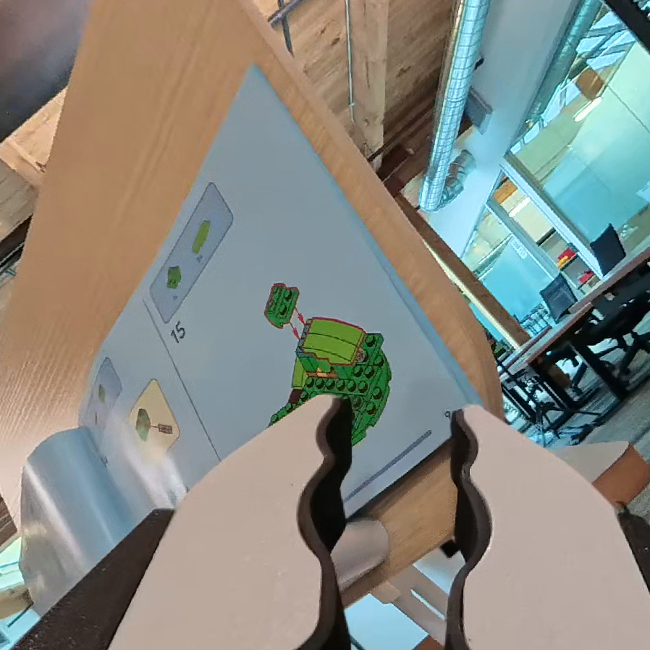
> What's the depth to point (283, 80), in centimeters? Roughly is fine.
19 cm from the camera.
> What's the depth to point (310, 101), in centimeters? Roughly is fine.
19 cm from the camera.
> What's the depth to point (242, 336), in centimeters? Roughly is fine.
20 cm from the camera.
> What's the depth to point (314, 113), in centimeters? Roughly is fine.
18 cm from the camera.
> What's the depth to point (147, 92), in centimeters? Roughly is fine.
24 cm from the camera.
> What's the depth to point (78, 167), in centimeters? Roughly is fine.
28 cm from the camera.
